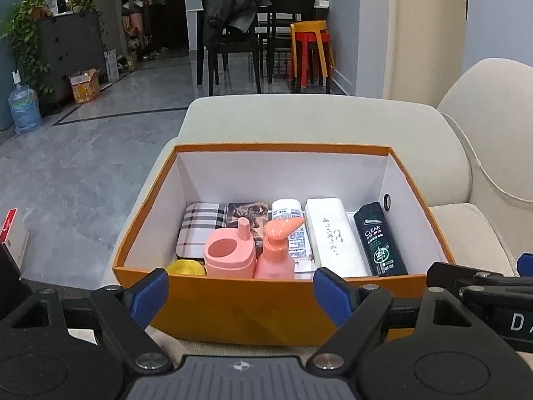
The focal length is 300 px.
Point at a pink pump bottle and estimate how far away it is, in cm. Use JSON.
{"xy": [276, 255], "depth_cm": 27.9}
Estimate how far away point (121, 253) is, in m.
0.25
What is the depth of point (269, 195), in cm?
42.0
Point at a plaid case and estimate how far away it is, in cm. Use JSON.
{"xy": [199, 225], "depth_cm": 40.5}
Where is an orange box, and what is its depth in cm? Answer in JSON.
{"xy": [272, 311], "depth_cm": 23.5}
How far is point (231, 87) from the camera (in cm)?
246.3
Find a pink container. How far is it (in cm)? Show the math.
Location: (229, 257)
Edge pixels: (204, 251), (255, 248)
Span in the image = √((255 − 204)² + (251 − 248)²) = 51 px
Physical span ≈ 5.1 cm
Depth = focal length × physical span / span in the image = 300 × 5.1 / 51 = 30.0 cm
